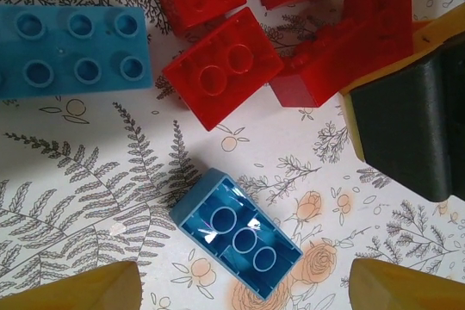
Input: how far is the long blue brick seen at <51, 50> in front of gripper along the direction its pointing
Options: 75 millimeters | 38 millimeters | 54 millimeters
Output: 54 millimeters
Input: how far ahead of the gripper tips is the upside-down blue brick seen at <236, 233> along its axis
Options: 56 millimeters | 91 millimeters
Output: 56 millimeters
Input: how much do we shift the wrist sideways to center the fingers on the long blue brick seen at <51, 50>
Options: right: 69 millimeters | left: 69 millimeters
Output: left: 69 millimeters
